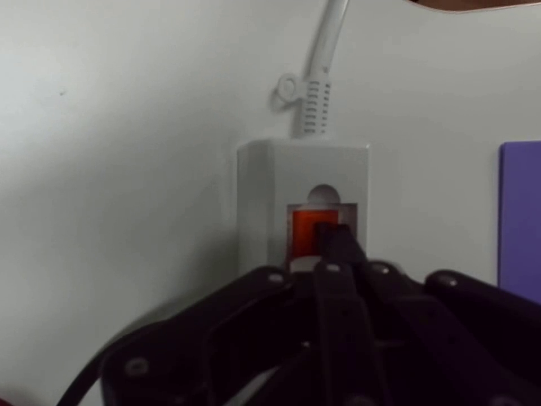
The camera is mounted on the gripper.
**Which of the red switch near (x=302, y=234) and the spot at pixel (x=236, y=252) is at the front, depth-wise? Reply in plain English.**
For the red switch near (x=302, y=234) versus the spot at pixel (x=236, y=252), closer to the camera is the red switch near (x=302, y=234).

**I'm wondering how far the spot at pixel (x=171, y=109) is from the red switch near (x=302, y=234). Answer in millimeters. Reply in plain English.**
The vector from the red switch near (x=302, y=234) to the spot at pixel (x=171, y=109) has a length of 80 millimeters.

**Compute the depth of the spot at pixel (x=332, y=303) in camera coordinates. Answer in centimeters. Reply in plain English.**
The camera sees the spot at pixel (x=332, y=303) at a depth of 10.2 centimeters.

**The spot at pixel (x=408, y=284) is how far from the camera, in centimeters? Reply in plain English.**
The depth of the spot at pixel (x=408, y=284) is 12.0 centimeters.

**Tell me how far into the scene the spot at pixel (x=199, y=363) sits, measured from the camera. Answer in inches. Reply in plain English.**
The spot at pixel (x=199, y=363) sits 3.5 inches from the camera.

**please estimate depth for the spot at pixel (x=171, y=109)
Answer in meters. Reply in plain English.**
Measured from the camera, the spot at pixel (x=171, y=109) is 0.183 meters away.

